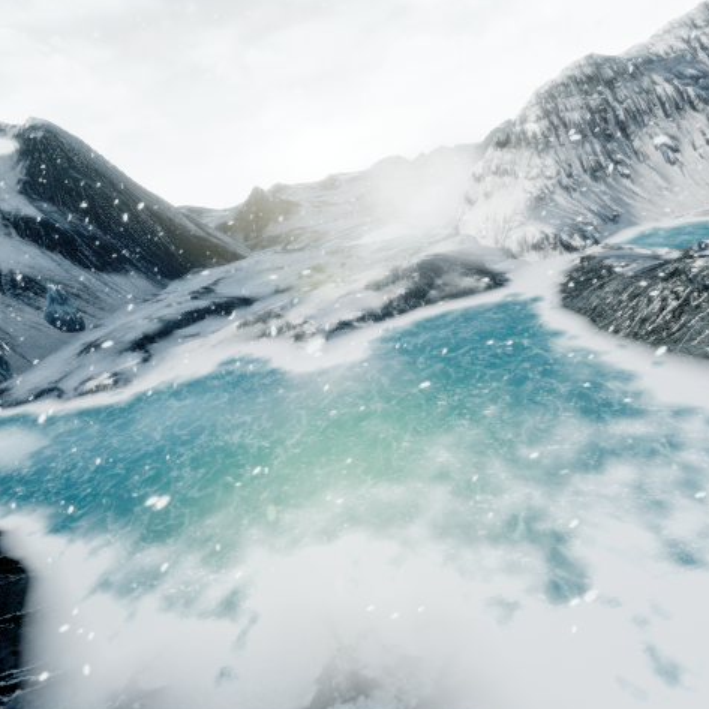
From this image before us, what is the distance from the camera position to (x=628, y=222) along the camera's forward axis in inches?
560

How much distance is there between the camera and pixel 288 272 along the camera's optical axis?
68.5 ft

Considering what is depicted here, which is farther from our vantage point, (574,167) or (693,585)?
(574,167)

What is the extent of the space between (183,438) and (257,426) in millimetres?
1614

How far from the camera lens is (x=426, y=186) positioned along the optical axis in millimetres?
38692

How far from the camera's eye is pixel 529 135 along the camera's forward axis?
1636 cm

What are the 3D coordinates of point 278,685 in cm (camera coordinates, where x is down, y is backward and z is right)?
(282, -430, -66)

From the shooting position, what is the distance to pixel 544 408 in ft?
24.3

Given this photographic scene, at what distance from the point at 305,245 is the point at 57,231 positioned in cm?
1279

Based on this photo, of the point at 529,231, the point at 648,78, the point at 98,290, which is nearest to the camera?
the point at 529,231

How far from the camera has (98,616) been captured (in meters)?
5.63

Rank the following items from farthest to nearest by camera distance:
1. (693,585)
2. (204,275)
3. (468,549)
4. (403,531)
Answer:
(204,275), (403,531), (468,549), (693,585)

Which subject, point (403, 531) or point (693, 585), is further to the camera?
point (403, 531)

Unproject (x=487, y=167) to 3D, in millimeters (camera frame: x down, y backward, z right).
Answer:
(-7066, -17732, 4979)

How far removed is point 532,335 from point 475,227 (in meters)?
8.87

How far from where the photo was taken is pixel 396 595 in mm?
4943

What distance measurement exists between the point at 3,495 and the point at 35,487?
60cm

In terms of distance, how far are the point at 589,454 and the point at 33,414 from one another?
43.6ft

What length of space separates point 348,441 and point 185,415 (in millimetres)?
4493

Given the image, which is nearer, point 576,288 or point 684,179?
point 576,288

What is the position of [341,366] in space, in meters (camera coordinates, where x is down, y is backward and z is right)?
(0.23, -10.46, -0.31)

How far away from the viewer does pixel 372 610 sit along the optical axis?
4829 mm

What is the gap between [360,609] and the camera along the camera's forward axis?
4.88m
